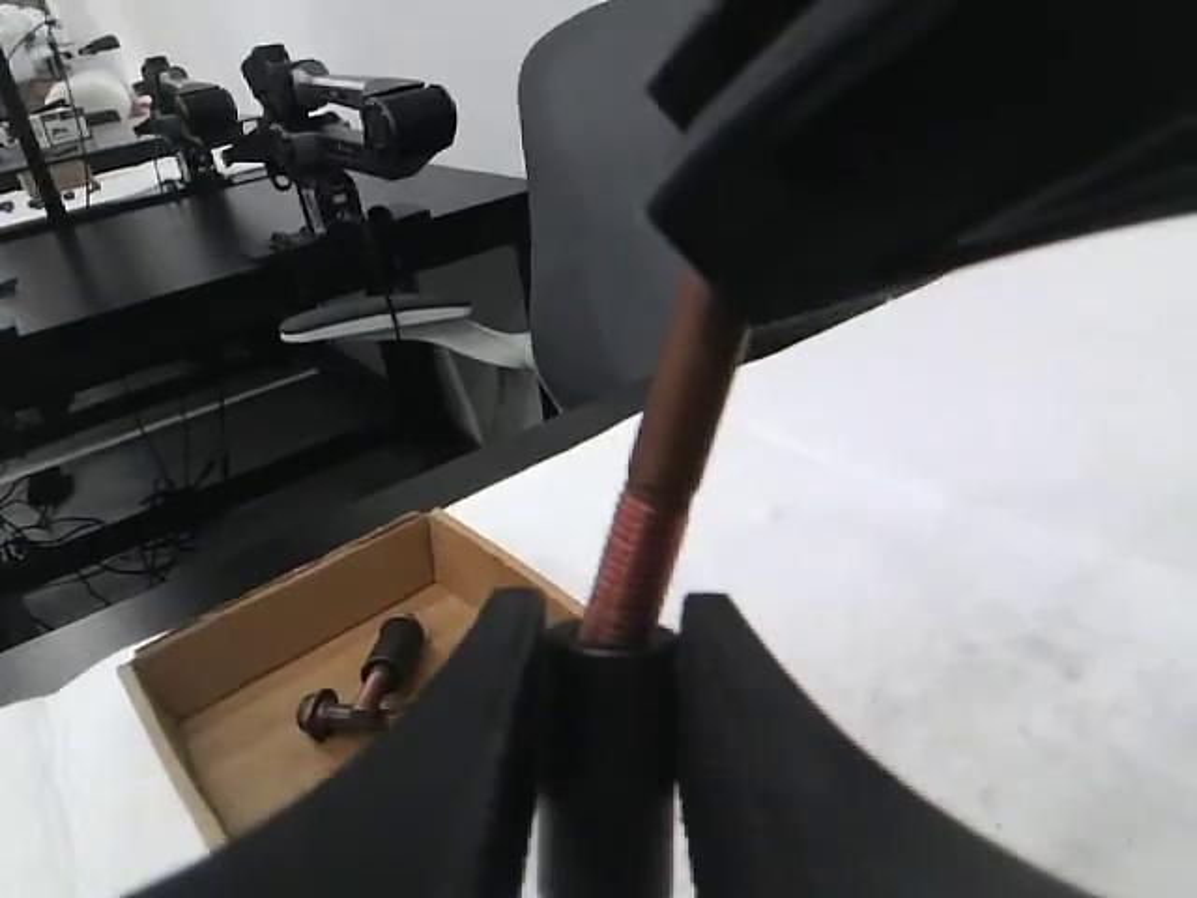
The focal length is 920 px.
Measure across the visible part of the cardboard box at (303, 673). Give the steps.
Physical size: about 15.6 cm
Opposite edges: (162, 759), (503, 554)
Size in the image = sqrt((503 - 162)^2 + (759 - 554)^2) = 398 px
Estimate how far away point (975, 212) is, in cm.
8.4
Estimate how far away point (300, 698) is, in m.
0.417
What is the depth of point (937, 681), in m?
0.368
